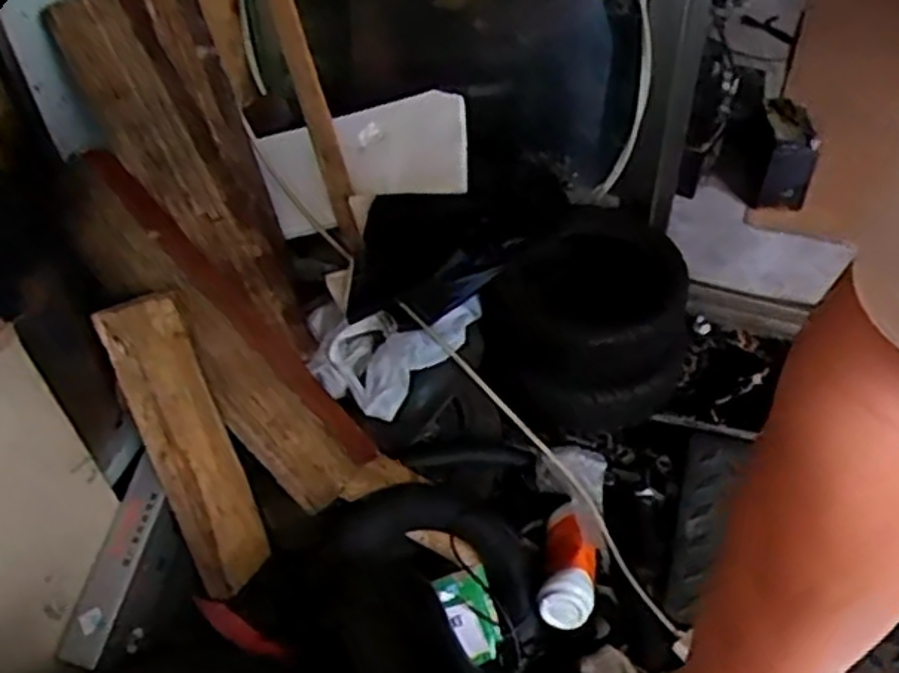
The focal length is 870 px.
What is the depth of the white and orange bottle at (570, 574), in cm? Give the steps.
Edges: (573, 505), (556, 628)
Real size ≈ 14.1 cm
Size in the image = √((573 - 556)² + (628 - 505)²) = 124 px
Depth = focal length × real size / size in the image = 870 × 14.1 / 124 = 98.9 cm
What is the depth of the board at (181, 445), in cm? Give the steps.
Edges: (130, 301), (247, 581)
Real size ≈ 33.5 cm
Size in the image = √((247 - 130)² + (581 - 301)²) = 303 px
Depth = focal length × real size / size in the image = 870 × 33.5 / 303 = 96.2 cm
